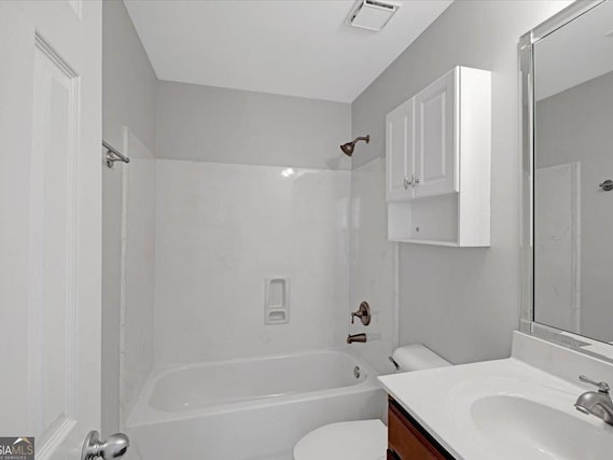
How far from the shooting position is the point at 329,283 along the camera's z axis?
2779 millimetres

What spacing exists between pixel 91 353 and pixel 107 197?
950 mm

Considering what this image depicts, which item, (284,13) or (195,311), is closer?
(284,13)

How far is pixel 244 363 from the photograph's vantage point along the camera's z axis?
2525 millimetres

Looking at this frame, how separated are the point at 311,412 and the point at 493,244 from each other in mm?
1309

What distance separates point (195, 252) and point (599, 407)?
232 cm

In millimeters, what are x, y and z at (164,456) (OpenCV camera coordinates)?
(-693, 1104, 1628)

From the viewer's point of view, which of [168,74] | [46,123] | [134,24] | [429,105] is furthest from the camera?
[168,74]

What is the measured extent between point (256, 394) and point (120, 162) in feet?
6.18

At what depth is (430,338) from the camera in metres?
1.73

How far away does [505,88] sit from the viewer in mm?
1261

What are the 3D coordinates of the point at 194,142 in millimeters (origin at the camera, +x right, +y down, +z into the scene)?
(-844, -658, 2514)

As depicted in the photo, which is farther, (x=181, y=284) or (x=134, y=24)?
(x=181, y=284)

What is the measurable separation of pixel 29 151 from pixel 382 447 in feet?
5.63

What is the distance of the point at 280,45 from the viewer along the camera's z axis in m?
1.97

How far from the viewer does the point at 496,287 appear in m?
1.31

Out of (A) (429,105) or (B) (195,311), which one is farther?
(B) (195,311)

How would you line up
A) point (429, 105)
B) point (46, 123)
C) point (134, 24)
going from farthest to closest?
point (134, 24) > point (429, 105) > point (46, 123)

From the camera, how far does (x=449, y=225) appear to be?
1.55 meters

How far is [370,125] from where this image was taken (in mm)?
2475

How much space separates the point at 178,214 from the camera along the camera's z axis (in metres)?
2.46

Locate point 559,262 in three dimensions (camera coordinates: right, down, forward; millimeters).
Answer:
(814, 104, 1058)

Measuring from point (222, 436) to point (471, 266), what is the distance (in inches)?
58.2
